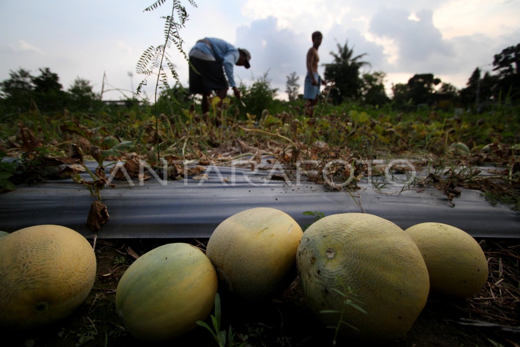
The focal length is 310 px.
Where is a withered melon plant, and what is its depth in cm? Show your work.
Pixel: (99, 175)
Opposite edges: (88, 129), (98, 230)
Size in the image = sqrt((98 - 88)**2 + (230 - 129)**2) = 101 px
Real size ~ 25.2 cm
Distance = focal length * real size / size in the image = 310 * 25.2 / 101 = 77.3 cm
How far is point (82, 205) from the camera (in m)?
0.77
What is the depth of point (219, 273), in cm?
55.2
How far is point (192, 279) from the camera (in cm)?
50.9
